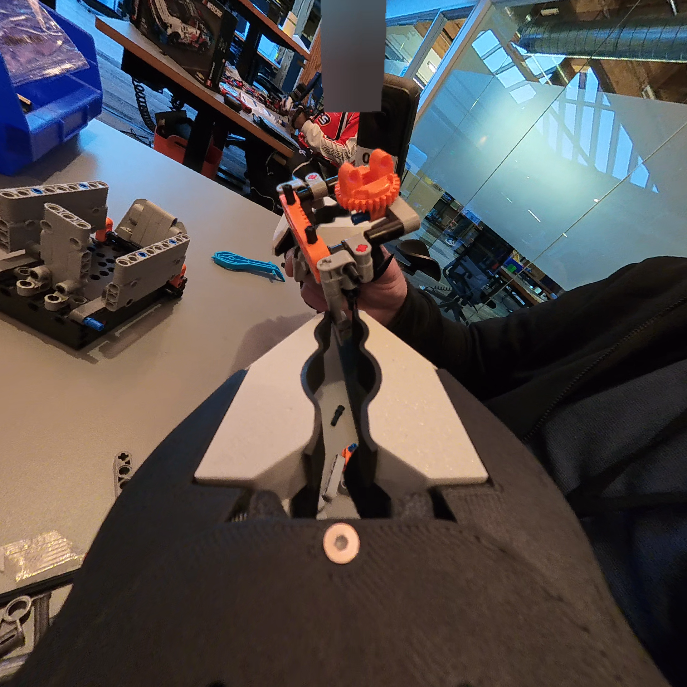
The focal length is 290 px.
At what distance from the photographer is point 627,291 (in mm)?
301

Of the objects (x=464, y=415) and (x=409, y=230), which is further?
(x=409, y=230)

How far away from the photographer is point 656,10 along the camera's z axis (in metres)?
2.24

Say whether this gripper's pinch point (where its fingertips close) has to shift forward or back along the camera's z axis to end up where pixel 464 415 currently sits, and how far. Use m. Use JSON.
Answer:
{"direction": "back", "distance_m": 0.073}

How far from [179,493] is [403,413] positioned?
0.06m

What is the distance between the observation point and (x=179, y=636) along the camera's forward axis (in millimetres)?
40

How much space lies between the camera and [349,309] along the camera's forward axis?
0.14 meters

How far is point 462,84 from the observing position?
297.7 centimetres

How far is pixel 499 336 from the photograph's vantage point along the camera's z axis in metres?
0.39

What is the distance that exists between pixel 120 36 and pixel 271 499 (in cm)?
166.1

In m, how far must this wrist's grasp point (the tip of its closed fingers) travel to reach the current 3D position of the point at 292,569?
0.12

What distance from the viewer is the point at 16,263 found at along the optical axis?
180 mm

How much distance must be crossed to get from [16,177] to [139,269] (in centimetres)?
21.3

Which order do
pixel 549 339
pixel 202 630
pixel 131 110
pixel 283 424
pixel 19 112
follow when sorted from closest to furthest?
pixel 202 630
pixel 283 424
pixel 19 112
pixel 549 339
pixel 131 110

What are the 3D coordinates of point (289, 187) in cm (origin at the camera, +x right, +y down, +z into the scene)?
(-2.6, -7.6, 14.1)

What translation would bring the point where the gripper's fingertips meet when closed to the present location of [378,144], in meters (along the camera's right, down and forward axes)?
(0.029, -0.153, 0.093)

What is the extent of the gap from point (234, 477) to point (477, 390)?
40.3 cm

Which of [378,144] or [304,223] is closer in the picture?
[304,223]

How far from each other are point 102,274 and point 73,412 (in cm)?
10.9

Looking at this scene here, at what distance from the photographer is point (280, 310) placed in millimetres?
358

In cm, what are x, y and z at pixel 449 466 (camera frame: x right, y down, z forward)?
(2.4, 2.8, 6.5)

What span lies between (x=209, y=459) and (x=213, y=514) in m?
0.01

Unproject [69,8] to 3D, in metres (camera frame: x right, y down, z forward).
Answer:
(-2.877, -3.512, 3.024)

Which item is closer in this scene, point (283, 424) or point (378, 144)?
point (283, 424)

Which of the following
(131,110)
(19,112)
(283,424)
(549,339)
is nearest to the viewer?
(283,424)

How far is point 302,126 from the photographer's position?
1.50 m

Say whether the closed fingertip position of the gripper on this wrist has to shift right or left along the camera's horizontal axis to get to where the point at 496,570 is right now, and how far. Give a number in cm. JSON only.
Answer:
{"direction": "right", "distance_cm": 2.4}
